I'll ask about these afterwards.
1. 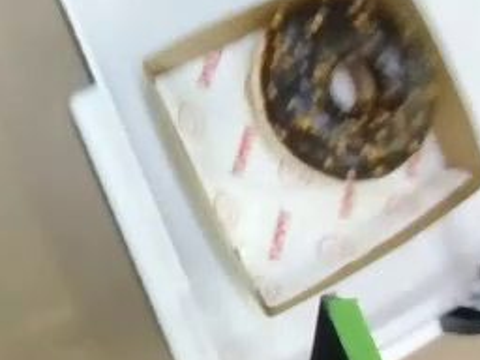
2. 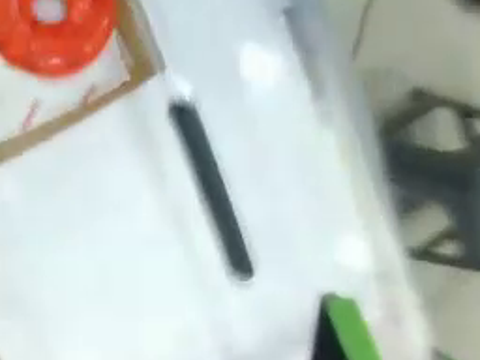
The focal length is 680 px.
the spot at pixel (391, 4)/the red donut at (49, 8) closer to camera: red donut at (49, 8)
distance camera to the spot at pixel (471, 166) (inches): 53.3
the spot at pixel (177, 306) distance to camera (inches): 20.3
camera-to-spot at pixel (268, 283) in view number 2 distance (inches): 21.6
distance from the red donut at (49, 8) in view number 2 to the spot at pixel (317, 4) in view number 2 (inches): 7.9
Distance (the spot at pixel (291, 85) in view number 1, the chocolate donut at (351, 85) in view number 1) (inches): 1.2
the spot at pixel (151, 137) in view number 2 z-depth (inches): 19.1
